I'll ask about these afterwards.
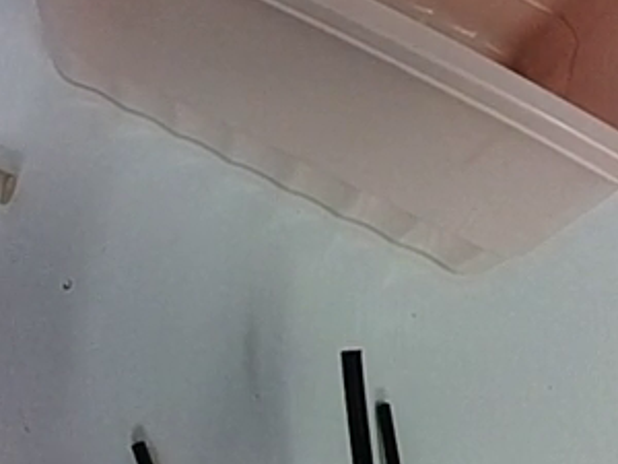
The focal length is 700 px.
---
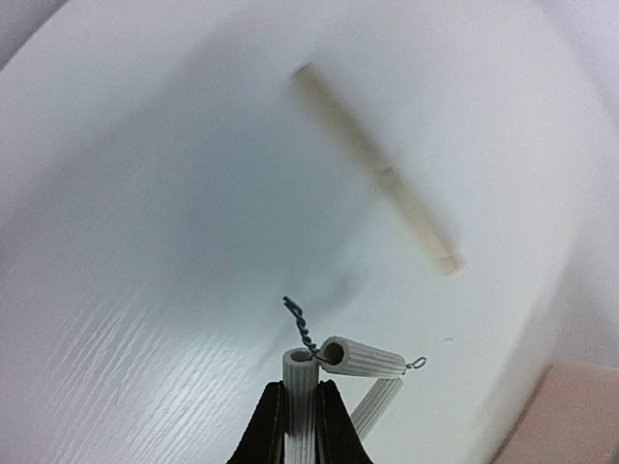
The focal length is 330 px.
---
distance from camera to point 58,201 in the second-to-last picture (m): 0.309
